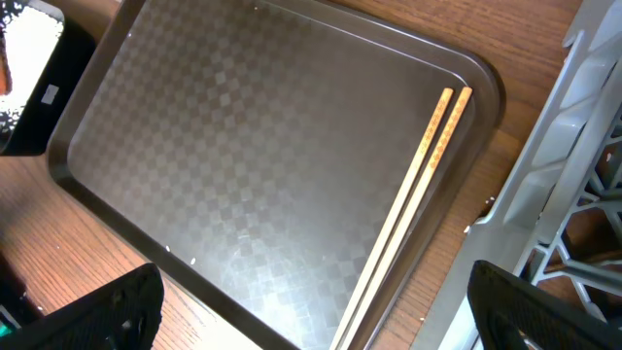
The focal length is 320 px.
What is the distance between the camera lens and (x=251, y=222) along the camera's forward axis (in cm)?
29.7

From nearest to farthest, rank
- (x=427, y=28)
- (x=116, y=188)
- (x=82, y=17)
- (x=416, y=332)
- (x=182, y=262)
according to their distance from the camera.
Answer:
(x=416, y=332) → (x=427, y=28) → (x=182, y=262) → (x=116, y=188) → (x=82, y=17)

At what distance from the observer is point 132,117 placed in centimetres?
35.2

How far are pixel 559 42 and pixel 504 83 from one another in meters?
0.050

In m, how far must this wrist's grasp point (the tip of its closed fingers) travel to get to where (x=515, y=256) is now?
0.125

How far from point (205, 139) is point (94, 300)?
268 millimetres

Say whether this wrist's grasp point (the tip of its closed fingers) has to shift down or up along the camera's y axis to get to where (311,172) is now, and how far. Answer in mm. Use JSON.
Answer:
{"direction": "up", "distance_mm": 36}

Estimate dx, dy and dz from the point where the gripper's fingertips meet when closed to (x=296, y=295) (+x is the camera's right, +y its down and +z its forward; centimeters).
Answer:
(-1.0, 7.2, 18.2)

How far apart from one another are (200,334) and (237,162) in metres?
0.169

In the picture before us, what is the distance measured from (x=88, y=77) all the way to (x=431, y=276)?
1.383 ft

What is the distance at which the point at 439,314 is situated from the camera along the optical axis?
0.739ft

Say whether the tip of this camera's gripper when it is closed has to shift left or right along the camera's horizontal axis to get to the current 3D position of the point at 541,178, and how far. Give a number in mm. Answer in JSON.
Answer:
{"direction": "right", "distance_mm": 132}

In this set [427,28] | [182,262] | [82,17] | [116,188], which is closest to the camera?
[427,28]

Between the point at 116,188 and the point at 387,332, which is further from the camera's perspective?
the point at 116,188

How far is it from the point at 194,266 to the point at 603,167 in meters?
0.345

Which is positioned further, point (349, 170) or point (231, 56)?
point (231, 56)

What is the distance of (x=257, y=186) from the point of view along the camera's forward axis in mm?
300

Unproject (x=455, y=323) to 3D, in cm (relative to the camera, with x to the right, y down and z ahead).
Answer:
(9.0, 9.1, 19.1)

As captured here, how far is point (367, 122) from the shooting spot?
0.280m

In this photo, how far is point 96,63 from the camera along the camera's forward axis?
366 millimetres

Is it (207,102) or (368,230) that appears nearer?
(368,230)

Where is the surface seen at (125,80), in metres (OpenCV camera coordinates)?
(-0.210, -0.108, 0.361)

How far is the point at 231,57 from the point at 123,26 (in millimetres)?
152

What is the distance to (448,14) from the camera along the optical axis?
0.274 meters

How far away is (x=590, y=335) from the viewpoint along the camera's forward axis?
0.186 ft

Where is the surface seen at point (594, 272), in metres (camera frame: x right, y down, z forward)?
(0.188, 0.065, 0.206)

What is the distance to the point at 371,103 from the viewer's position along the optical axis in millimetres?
281
